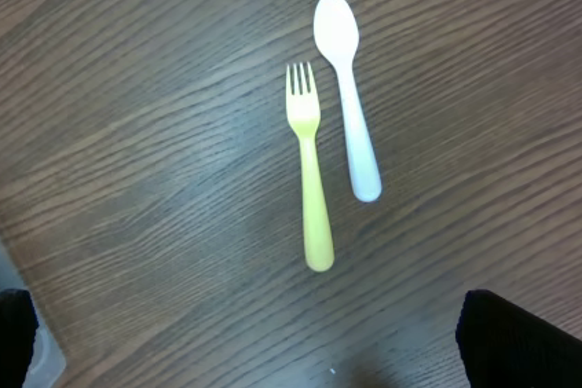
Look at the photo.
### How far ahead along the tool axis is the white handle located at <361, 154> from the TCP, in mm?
Along the gripper's pointing direction, the white handle located at <361, 154> lies ahead of the fingertips by 239 mm.

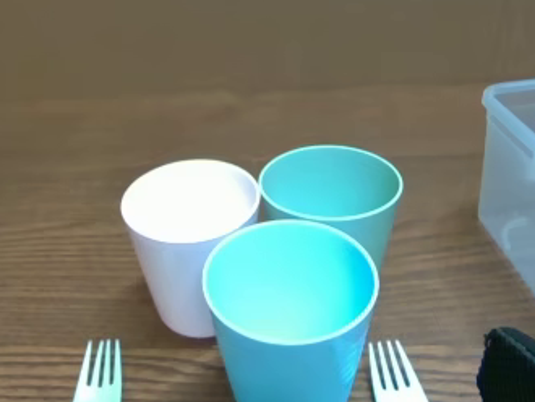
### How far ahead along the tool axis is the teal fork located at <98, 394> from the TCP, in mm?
Along the gripper's pointing direction, the teal fork located at <98, 394> lies ahead of the fingertips by 121 mm.

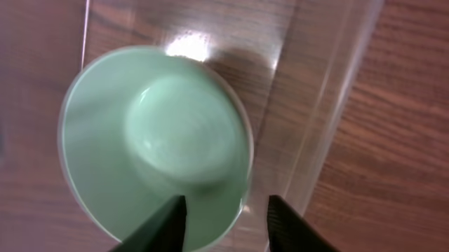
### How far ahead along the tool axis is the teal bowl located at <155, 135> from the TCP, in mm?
Along the gripper's pointing direction, the teal bowl located at <155, 135> lies ahead of the fingertips by 92 mm.

